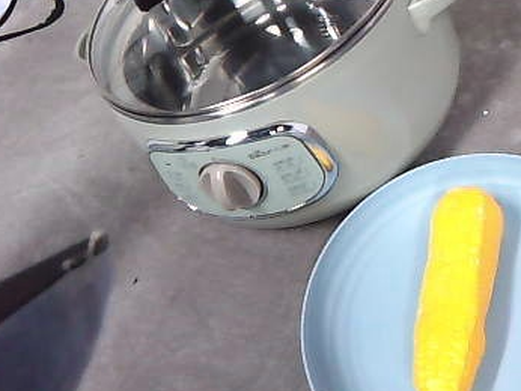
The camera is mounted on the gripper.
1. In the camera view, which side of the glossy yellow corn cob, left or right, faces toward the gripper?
Left.
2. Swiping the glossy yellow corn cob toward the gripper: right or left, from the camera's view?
Left.
